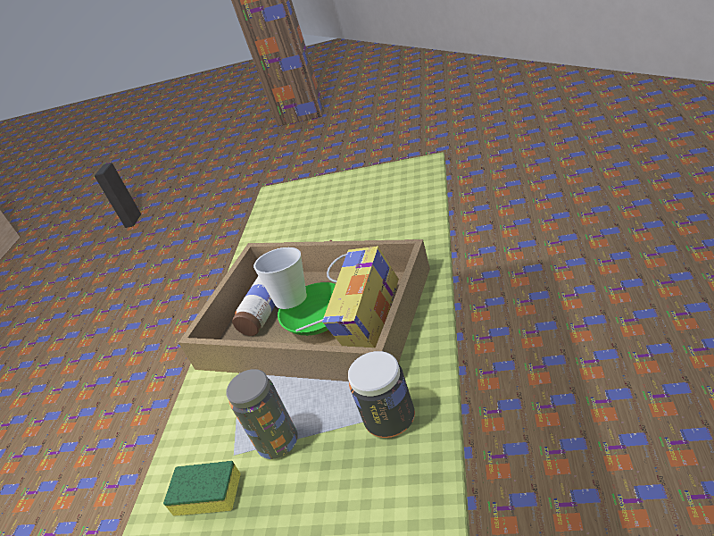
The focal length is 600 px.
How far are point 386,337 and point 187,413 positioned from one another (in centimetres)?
38.8

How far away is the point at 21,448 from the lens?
7.248ft

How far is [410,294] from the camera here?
3.567 feet

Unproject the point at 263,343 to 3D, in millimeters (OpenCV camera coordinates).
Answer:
(-162, 131, 1043)

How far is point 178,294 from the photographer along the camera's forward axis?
2736mm

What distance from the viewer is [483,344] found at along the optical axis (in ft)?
6.630

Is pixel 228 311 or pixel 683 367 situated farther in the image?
pixel 683 367

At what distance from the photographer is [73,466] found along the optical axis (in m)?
2.069

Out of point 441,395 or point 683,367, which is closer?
point 441,395

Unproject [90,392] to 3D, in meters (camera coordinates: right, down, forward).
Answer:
(-1.045, 0.488, 2.354)

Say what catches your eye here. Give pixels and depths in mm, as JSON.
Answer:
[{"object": "jar", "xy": [261, 414], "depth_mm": 871}, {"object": "box", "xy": [361, 298], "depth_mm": 1004}, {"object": "sponge", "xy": [203, 488], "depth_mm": 887}, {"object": "cup", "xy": [283, 280], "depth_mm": 1097}]

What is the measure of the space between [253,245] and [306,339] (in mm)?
283

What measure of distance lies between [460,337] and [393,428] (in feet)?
3.995

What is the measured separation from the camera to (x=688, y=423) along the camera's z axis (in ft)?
5.283

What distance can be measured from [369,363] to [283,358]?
0.211 metres

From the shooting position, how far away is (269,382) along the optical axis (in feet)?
2.933

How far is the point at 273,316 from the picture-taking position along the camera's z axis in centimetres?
121.1

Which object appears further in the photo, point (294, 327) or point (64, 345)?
point (64, 345)
